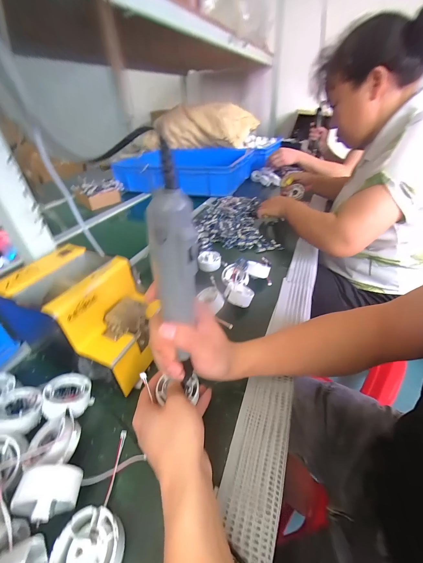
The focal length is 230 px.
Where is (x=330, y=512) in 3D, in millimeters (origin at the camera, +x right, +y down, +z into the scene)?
(178, 347, 345)

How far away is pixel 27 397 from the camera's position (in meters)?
0.31

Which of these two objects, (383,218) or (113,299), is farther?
(383,218)

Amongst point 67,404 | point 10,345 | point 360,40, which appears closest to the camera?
point 67,404

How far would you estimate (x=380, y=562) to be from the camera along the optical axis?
11.03 inches

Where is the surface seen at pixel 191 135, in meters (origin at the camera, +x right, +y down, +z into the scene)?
(-0.117, -0.845, 1.325)

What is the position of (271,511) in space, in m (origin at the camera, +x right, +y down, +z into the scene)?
(0.059, 0.224, 0.223)

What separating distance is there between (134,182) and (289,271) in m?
0.88

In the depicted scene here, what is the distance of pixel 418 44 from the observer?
1.503 ft

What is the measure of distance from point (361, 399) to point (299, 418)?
0.411 feet

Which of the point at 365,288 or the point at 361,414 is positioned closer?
the point at 361,414

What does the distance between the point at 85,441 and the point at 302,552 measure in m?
0.36

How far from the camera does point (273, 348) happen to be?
0.925 feet

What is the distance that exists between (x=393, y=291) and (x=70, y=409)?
2.452ft

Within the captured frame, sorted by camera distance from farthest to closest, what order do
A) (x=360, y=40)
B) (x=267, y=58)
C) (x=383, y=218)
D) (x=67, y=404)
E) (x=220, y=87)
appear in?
(x=220, y=87) → (x=267, y=58) → (x=360, y=40) → (x=383, y=218) → (x=67, y=404)

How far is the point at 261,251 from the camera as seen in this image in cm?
62.6

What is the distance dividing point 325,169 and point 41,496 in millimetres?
1331

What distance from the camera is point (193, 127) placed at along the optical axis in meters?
1.29

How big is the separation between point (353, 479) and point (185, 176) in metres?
1.03

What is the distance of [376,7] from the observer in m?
1.33

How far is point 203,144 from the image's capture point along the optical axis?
4.424ft

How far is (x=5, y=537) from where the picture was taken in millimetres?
191

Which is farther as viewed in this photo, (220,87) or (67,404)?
(220,87)
